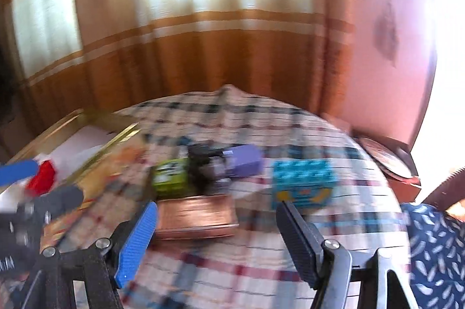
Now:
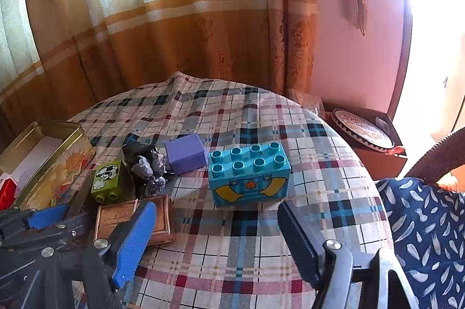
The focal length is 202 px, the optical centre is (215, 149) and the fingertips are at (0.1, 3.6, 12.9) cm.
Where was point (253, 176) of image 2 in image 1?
[307, 184]
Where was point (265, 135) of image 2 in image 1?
[310, 152]
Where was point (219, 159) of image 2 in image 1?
[281, 168]
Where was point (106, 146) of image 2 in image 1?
[157, 144]
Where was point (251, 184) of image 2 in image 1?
[304, 191]
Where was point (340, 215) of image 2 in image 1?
[369, 224]
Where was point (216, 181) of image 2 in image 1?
[279, 185]
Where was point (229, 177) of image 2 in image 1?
[289, 183]
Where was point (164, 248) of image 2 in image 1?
[225, 241]
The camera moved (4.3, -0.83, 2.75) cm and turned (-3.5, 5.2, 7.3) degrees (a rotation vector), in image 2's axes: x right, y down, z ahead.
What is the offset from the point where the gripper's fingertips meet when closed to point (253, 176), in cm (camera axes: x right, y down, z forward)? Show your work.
Match in image 1: (307, 184)
Lens distortion: too large to triangulate
Depth by eye ≈ 14.4 cm
Right of the camera = (x − centre x) × depth / focal length = (253 − 215) × 14.4 / 202 = 2.7 cm
Down from the camera = (y − centre y) × depth / focal length = (176 − 149) × 14.4 / 202 = 1.9 cm
Offset = (right, down, depth) − fingertips = (2.7, 1.9, 14.4) − (0.1, 3.6, 12.9) = (2.6, -1.7, 1.5) cm
Would the fingertips close on that exact spot? no
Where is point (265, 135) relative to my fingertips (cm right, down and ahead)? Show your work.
Match in image 1: (310, 152)
Lens distortion: too large to triangulate
Depth by eye ≈ 22.1 cm
Right of the camera ≈ 5.5 cm
Down from the camera ≈ -1.7 cm
Offset = (right, down, depth) − fingertips = (5.5, -1.7, 22.1) − (0.1, 3.6, 12.9) = (5.4, -5.3, 9.2) cm
Would the fingertips close on that exact spot? no
